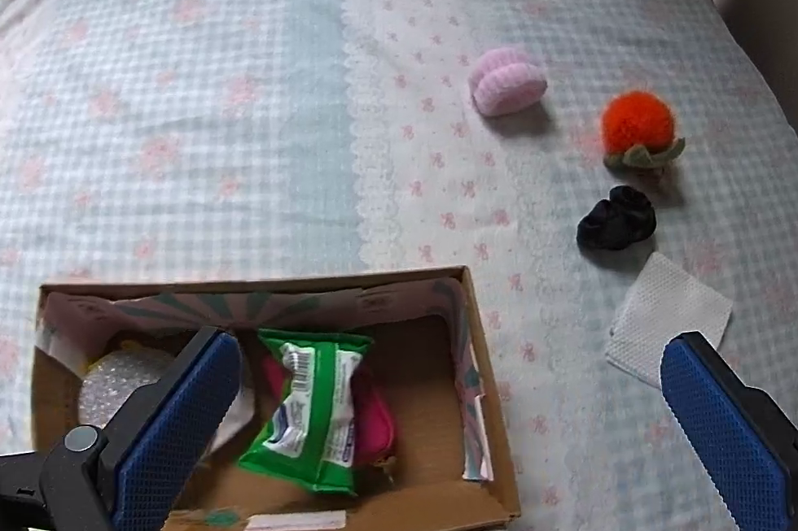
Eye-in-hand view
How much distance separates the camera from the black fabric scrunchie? Around 42.1 cm.
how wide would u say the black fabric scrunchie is Around 6.6 cm.
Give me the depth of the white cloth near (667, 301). Around 41.7 cm.
